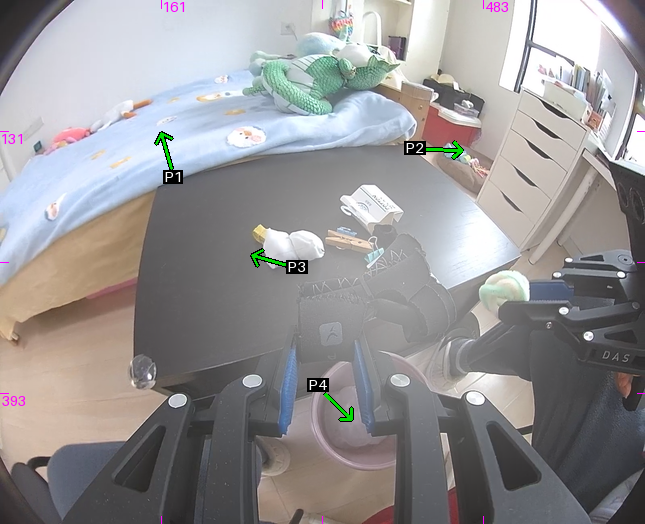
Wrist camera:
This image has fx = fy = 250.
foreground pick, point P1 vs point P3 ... Point P3.
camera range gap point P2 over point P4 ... 72.2 cm.
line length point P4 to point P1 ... 94.6 cm.
